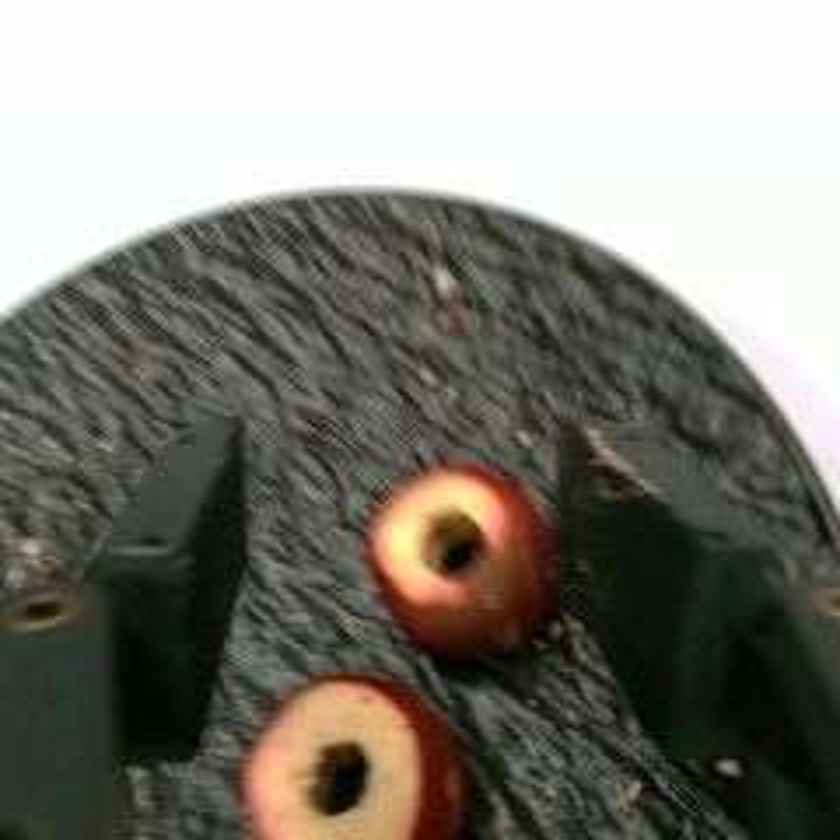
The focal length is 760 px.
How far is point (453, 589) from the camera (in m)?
0.114
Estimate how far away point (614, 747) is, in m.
0.106
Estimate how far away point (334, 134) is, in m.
0.235
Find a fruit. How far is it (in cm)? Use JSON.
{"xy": [351, 775], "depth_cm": 10.7}
